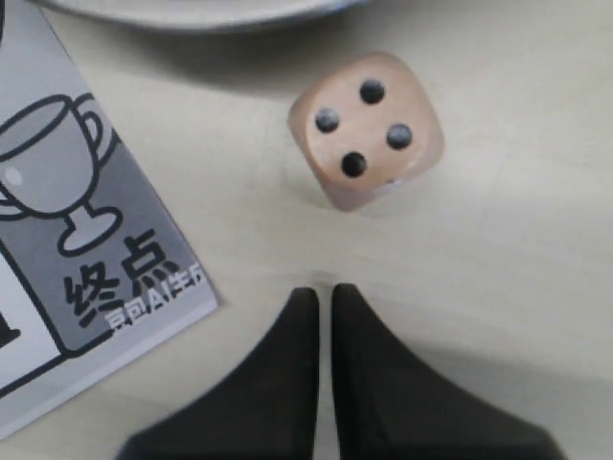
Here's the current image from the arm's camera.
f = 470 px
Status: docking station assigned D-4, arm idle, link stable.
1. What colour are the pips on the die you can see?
Black
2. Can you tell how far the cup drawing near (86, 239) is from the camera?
The camera is 14.0 centimetres from the cup drawing near (86, 239).
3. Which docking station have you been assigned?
I've been assigned docking station D-4.
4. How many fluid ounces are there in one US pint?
16 US fluid ounces
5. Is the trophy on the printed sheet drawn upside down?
No, it's drawn with its base downward.
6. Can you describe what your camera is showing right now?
A small die rests on a pale, wood-like surface, with the rim of a rounded grey object at the top edge. On the left is a printed sheet with a trophy outline and Chinese characters, and the dark tips of the gripper show at the bottom.
